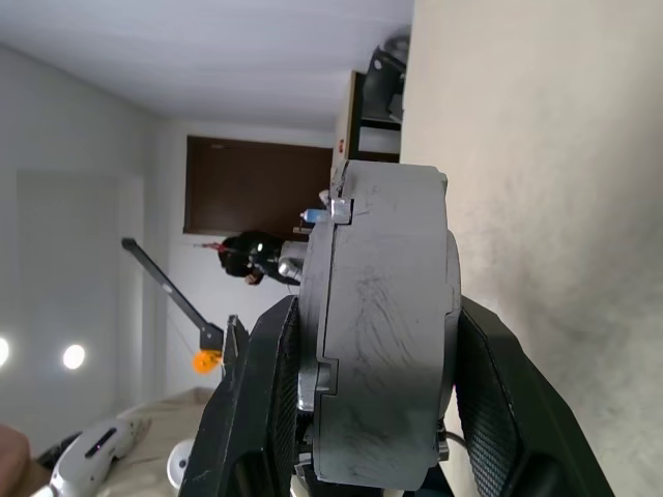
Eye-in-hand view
So how far is the spot located at [394, 312] from the point at [633, 272] (cm)? Just the number. -> 13.4
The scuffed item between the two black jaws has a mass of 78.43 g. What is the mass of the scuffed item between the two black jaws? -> The mass of the scuffed item is 78.43 g.
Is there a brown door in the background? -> Yes, a brown door is visible in the background.
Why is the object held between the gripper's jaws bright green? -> The object held between the jaws is not bright green; it is grey.
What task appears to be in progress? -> Gripping a grey object
